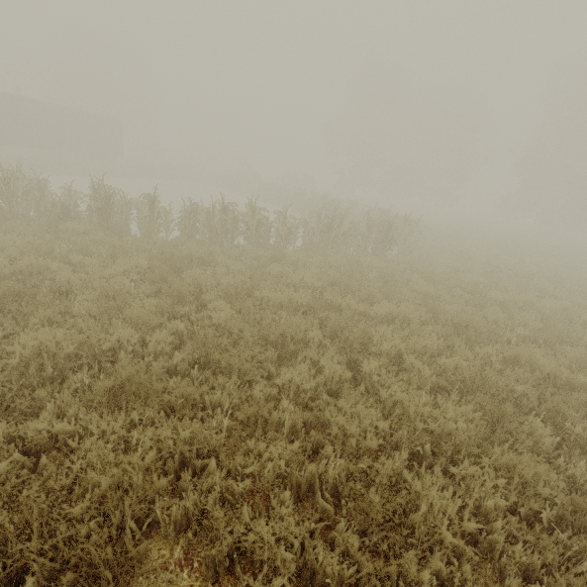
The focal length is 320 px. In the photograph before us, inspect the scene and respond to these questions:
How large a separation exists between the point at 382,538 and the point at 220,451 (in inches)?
67.2

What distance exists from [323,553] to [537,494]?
258cm

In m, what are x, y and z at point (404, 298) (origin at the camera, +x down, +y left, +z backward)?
(0.14, -2.90, -8.41)

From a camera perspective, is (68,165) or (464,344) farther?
(68,165)

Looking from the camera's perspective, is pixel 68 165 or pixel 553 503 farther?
pixel 68 165

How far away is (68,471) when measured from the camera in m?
2.86

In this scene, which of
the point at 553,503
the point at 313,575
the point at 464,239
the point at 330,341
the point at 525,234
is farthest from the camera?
the point at 525,234

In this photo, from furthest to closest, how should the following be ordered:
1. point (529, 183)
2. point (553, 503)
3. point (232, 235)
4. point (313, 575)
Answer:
point (529, 183), point (232, 235), point (553, 503), point (313, 575)

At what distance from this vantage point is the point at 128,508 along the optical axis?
2.48 metres

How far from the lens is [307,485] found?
316cm

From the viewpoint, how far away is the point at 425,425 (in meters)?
3.68

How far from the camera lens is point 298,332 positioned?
5337 millimetres

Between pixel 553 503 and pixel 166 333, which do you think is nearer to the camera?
pixel 553 503

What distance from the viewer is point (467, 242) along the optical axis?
68.0ft

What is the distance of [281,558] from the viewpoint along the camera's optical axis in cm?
237

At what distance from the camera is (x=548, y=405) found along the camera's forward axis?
448cm
